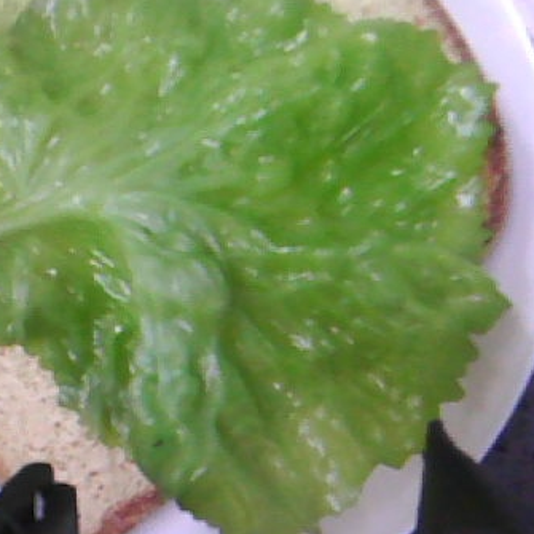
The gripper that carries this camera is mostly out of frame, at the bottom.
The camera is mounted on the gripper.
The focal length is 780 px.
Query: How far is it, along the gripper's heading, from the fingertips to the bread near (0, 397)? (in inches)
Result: approx. 2.4 in
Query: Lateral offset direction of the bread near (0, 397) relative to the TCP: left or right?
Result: left
